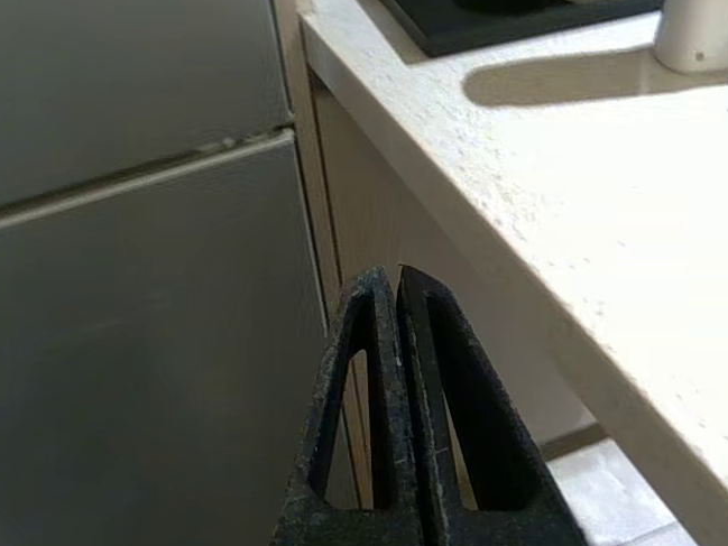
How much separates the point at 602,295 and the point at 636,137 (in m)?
0.143

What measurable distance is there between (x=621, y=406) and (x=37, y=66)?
0.417 m

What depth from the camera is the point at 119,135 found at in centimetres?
53.4

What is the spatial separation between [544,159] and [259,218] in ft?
0.901

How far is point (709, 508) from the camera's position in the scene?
0.264m

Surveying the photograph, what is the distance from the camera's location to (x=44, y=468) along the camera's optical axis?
0.690 meters

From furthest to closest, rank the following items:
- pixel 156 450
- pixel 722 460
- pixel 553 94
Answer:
pixel 156 450
pixel 553 94
pixel 722 460

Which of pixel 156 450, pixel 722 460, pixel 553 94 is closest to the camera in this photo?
pixel 722 460

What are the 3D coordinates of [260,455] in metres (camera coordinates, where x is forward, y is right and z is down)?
(0.800, -0.115, 0.202)

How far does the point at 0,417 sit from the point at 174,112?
324mm

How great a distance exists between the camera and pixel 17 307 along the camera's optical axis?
0.581 m

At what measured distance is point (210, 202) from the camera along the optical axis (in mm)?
593

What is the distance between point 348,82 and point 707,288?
0.304 meters

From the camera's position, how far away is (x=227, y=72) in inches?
21.20

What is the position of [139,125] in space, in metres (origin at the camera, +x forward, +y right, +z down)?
(0.535, -0.164, -0.108)

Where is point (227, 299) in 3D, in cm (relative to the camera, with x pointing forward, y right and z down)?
(65.9, -12.4, 2.4)

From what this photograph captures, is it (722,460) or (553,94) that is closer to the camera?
(722,460)

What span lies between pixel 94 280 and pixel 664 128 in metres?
0.435

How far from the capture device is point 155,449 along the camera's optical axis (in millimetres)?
733

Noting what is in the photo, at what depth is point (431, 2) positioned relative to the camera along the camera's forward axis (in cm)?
58.8

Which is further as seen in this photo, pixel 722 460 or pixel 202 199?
pixel 202 199

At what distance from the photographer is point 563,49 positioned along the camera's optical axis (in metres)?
0.531

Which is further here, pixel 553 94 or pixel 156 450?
pixel 156 450
